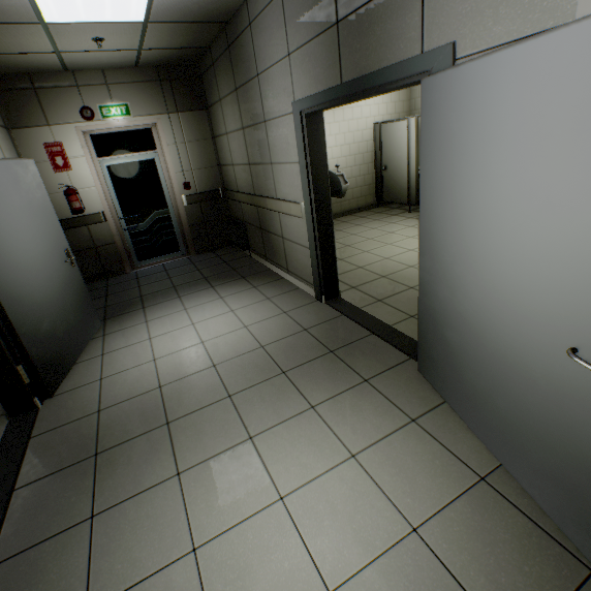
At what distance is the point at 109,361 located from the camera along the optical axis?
3.48 metres

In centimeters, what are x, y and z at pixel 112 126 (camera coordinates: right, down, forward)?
(-305, -282, 535)

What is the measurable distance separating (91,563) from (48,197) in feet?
11.4

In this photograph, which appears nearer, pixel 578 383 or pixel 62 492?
pixel 578 383

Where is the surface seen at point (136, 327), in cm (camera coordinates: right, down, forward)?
(-198, 39, 411)

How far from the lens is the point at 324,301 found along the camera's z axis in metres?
4.00

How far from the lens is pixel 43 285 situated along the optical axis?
3175 millimetres

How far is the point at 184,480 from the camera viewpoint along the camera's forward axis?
210 centimetres

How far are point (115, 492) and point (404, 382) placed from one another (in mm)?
2118

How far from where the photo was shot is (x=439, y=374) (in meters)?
2.36

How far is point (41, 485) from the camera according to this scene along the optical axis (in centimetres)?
220

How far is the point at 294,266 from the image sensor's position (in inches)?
177

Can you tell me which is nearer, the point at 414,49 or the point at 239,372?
the point at 414,49

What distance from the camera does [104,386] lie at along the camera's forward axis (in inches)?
121

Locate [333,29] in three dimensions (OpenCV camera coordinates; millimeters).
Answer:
(289, -2040, 2465)

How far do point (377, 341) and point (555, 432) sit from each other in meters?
1.72

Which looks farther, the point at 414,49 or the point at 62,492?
the point at 62,492

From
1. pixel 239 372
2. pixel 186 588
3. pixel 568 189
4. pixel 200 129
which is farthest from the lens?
pixel 200 129

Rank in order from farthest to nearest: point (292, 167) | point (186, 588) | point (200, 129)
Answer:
point (200, 129) → point (292, 167) → point (186, 588)

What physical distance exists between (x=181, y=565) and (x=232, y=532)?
0.90 feet

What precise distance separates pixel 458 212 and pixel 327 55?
1.83 m

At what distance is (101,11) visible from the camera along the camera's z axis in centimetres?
319

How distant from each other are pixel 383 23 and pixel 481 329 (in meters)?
1.98
